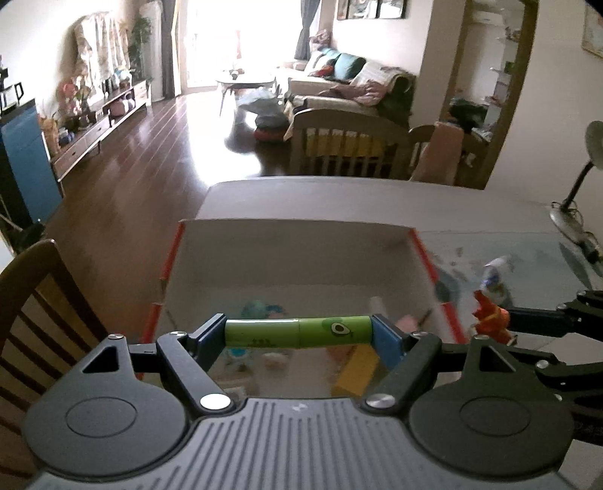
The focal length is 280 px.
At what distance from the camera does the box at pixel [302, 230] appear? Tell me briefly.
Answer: 0.319 m from the camera.
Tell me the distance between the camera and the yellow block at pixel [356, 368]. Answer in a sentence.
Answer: That's 0.267 m.
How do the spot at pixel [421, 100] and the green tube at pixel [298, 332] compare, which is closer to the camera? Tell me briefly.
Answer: The green tube at pixel [298, 332], it seems.
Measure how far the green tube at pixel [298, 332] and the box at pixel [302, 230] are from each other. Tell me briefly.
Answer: ~0.186 m
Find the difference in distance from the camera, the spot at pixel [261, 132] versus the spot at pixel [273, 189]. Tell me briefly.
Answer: by 1.799 m
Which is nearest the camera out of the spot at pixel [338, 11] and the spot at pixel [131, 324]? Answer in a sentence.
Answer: The nearer one is the spot at pixel [131, 324].
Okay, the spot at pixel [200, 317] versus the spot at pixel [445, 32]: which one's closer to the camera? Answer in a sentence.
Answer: The closer one is the spot at pixel [200, 317].
